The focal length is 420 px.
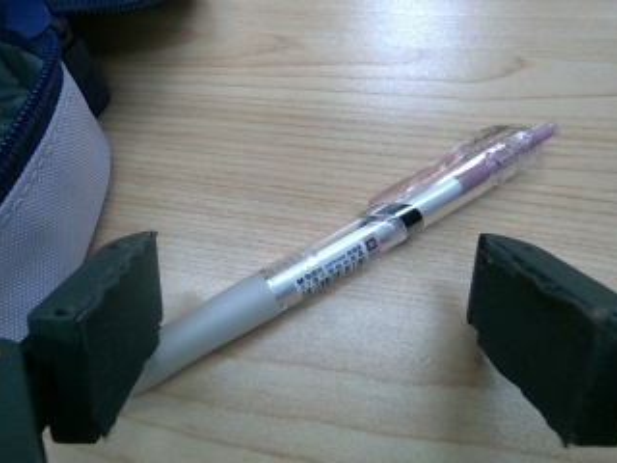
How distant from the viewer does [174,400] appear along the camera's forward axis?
9.8cm

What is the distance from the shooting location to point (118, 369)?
0.07m

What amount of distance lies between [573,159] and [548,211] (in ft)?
0.07

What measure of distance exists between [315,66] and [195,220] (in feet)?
0.23

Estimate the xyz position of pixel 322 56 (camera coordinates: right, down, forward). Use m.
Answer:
(0.005, -0.063, 0.151)

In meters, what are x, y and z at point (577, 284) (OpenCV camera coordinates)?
(0.043, 0.008, 0.070)

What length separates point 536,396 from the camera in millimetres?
74

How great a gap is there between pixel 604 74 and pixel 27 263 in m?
0.18

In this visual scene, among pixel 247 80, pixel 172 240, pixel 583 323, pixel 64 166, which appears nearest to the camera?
pixel 583 323

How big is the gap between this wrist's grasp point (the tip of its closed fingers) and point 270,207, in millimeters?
21

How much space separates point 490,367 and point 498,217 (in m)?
0.04

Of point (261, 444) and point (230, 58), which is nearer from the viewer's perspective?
point (261, 444)

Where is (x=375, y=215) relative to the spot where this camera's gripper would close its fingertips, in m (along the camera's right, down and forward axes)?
(0.016, -0.011, -0.001)

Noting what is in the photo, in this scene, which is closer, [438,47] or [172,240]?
[172,240]

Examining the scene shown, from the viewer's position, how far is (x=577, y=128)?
0.451ft

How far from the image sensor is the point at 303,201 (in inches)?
4.88

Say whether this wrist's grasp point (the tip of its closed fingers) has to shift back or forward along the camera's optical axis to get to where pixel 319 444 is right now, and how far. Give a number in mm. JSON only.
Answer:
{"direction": "back", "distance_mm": 18}

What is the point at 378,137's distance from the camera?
0.14 m

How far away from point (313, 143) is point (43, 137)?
0.07 m

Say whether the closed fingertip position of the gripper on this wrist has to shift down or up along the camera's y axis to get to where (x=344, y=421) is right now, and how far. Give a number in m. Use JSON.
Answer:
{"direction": "down", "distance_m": 0.037}

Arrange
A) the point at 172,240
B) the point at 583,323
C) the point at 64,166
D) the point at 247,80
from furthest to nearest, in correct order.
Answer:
the point at 247,80, the point at 172,240, the point at 64,166, the point at 583,323

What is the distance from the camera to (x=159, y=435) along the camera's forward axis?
0.311 feet

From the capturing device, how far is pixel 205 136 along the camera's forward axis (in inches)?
5.29

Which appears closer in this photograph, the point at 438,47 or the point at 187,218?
the point at 187,218

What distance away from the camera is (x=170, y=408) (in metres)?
0.10

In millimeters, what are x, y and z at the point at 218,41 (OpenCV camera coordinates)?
(-34, -71, 155)

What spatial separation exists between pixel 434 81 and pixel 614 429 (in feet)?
0.37
